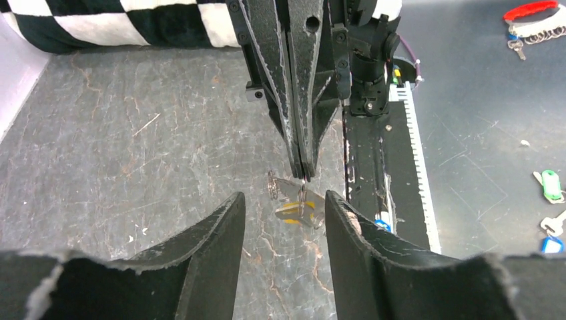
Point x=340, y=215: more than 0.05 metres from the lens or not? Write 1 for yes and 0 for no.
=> 1
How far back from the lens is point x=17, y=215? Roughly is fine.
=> About 0.51 metres.
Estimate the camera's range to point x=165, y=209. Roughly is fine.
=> About 0.49 metres.
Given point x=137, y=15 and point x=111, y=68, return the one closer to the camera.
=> Point x=137, y=15.
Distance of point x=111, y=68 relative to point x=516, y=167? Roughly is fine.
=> About 0.84 metres.
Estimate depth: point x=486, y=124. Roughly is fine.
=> About 0.50 metres.
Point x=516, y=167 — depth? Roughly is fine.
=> About 0.46 metres.
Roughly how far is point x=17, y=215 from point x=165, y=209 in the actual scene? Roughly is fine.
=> About 0.28 metres.
